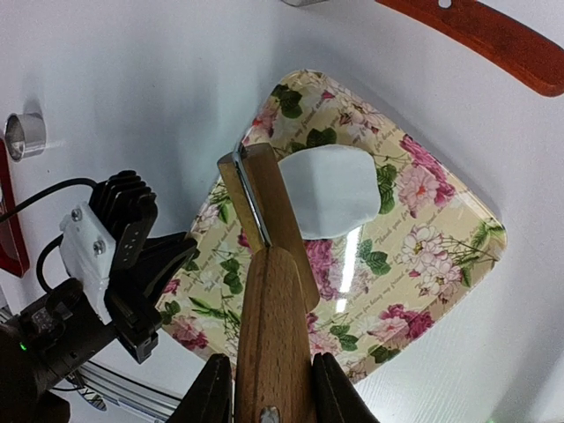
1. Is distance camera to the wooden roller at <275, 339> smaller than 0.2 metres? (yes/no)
yes
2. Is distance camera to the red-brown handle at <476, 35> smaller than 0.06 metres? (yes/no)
no
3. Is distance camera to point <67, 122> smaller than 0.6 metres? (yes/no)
yes
